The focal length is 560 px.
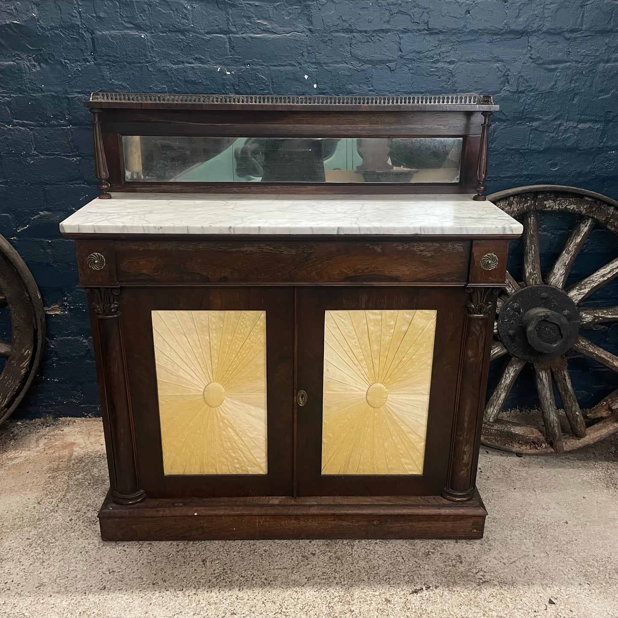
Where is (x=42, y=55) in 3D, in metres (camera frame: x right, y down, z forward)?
(-0.98, -0.93, 2.06)

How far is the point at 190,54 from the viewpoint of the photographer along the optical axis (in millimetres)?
2066

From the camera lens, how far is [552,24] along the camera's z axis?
2.06 meters

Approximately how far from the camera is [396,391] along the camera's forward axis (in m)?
1.74

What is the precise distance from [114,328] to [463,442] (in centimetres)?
112

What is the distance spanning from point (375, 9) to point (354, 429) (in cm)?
149

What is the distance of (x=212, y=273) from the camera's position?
159 centimetres

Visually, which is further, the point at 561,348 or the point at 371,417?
the point at 561,348

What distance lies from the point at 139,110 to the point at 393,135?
85 centimetres

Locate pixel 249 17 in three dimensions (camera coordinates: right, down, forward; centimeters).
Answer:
(-21, -106, 204)

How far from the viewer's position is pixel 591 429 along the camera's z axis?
7.54 feet

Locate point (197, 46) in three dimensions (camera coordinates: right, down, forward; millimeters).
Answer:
(-409, -960, 2059)

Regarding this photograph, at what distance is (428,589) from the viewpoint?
1.67 meters

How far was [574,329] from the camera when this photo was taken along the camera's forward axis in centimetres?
218

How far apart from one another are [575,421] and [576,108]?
48.6 inches

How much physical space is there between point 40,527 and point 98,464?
35 centimetres

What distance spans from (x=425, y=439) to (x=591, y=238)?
3.89 feet

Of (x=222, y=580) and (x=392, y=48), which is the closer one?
(x=222, y=580)

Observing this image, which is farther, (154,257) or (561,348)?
(561,348)

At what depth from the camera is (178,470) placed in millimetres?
1820

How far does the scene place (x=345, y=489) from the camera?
6.08 ft
